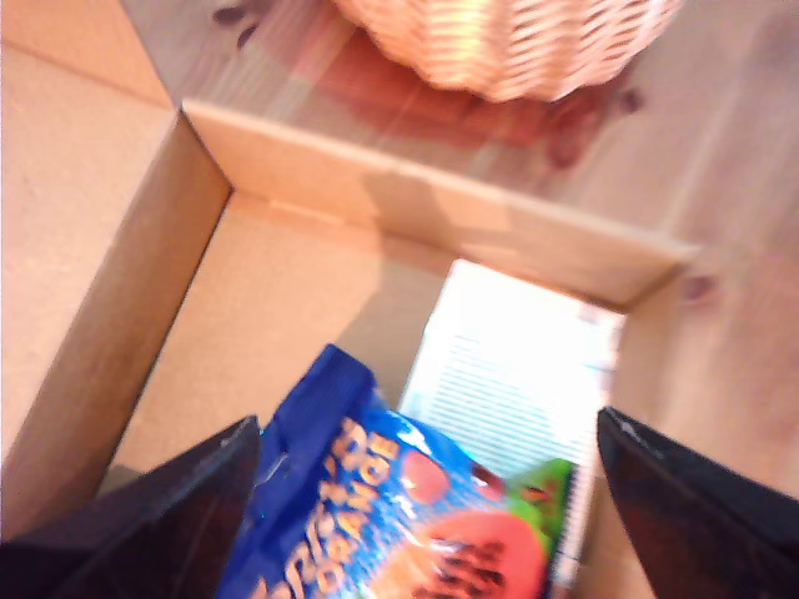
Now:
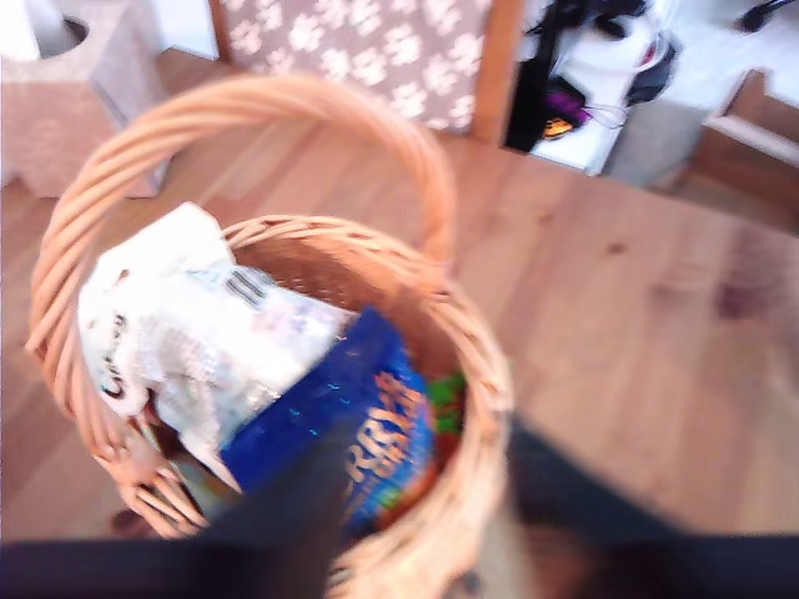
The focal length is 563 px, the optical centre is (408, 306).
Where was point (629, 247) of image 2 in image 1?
out of view
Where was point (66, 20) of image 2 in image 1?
out of view
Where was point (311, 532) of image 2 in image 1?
on the gripper
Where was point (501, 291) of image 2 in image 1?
out of view
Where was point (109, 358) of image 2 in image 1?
out of view
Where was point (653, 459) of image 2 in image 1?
out of view
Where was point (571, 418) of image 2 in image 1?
out of view
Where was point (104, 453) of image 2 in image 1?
out of view
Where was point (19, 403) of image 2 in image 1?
out of view
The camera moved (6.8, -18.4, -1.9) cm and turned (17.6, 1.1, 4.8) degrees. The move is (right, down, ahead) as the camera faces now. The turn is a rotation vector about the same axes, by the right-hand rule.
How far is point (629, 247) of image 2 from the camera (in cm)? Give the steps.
In image 1: out of view, so can't triangulate
Estimated depth: about 45.5 cm
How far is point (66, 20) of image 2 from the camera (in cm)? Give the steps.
In image 1: out of view, so can't triangulate
Estimated depth: about 44.5 cm
